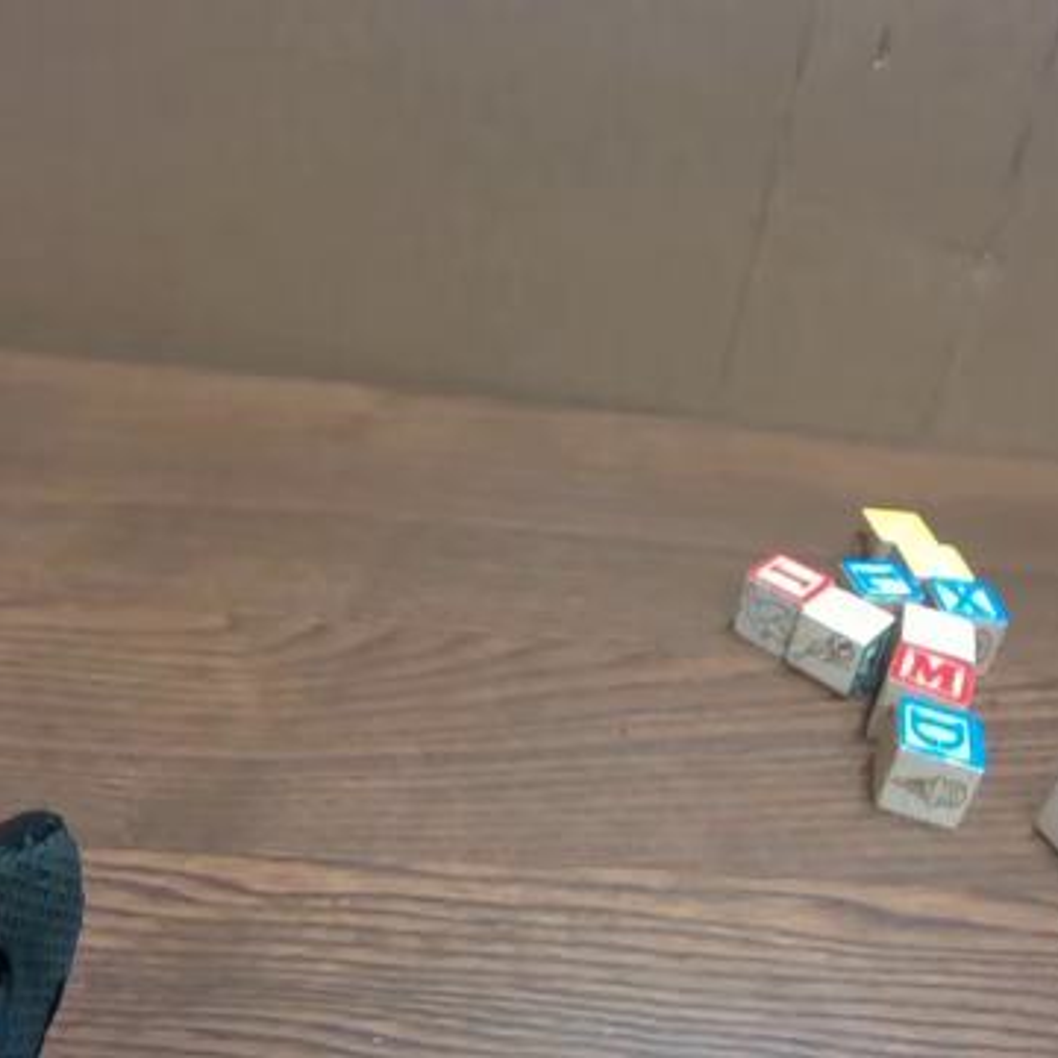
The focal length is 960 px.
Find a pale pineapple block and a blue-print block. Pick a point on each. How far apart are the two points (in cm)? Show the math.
Pale pineapple block: pixel (839, 642), depth ≈ 38.7 cm
Blue-print block: pixel (968, 601), depth ≈ 41.6 cm
Difference in the image plane ≈ 6.7 cm
Depth difference = 41.6 − 38.7 = 2.9 cm
Distance = √(difference in the image plane² + depth difference²) = √(6.7² + 2.9²) = 7.3 cm
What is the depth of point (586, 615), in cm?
42.2
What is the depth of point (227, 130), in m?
0.543
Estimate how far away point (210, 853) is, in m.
0.288
